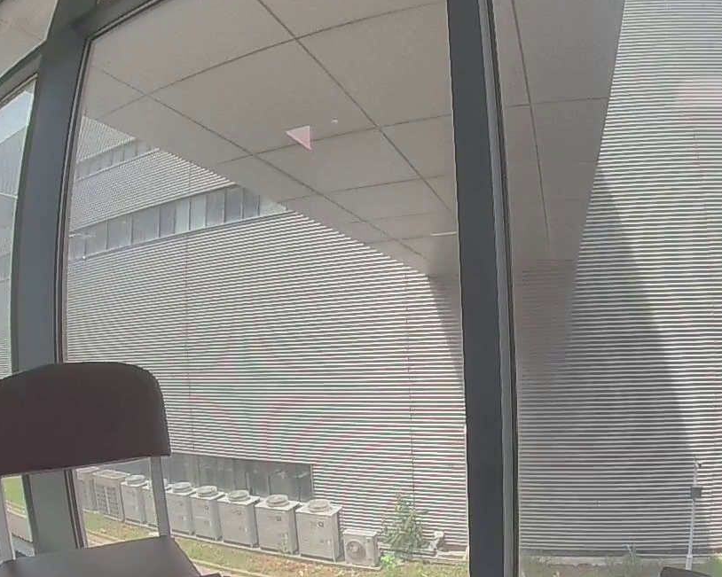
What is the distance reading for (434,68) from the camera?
3.246 feet

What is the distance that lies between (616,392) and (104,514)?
5.120 feet

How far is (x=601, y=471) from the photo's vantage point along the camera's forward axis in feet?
2.481

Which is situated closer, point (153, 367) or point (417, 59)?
point (417, 59)

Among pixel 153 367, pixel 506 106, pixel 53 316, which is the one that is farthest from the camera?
pixel 53 316

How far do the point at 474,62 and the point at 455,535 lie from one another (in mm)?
950

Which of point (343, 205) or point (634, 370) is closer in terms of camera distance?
point (634, 370)

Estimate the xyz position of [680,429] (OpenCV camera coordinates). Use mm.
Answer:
(594, 253, 701)

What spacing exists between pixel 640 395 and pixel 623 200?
1.242 ft

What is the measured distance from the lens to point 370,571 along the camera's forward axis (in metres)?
0.940

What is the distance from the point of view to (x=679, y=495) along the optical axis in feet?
2.243

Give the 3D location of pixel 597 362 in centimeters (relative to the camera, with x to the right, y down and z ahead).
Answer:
(44.4, 13.4, 78.6)

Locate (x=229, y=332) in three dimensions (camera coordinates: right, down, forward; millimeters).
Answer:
(-334, 106, 1154)

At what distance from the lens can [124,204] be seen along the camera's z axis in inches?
54.44

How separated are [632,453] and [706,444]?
0.147m

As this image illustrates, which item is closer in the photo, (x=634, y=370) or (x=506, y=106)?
(x=634, y=370)

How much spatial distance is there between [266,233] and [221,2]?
0.797 metres

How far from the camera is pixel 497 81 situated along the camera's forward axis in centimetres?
84.3

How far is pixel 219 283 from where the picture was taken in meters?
1.181

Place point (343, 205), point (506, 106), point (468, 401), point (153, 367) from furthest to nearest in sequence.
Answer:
point (153, 367) → point (343, 205) → point (506, 106) → point (468, 401)

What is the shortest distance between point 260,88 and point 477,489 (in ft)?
3.603

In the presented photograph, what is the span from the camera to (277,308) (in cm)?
109.7

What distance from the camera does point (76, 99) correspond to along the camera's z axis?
5.168ft
